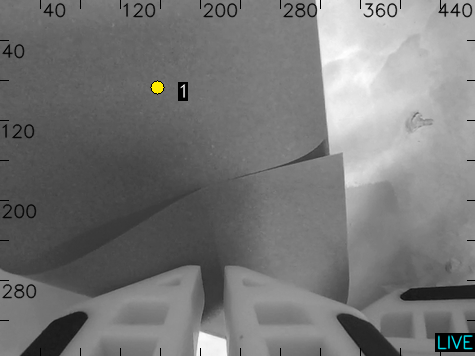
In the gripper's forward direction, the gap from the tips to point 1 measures 0.012 metres.
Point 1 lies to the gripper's left.
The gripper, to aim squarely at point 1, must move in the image up.
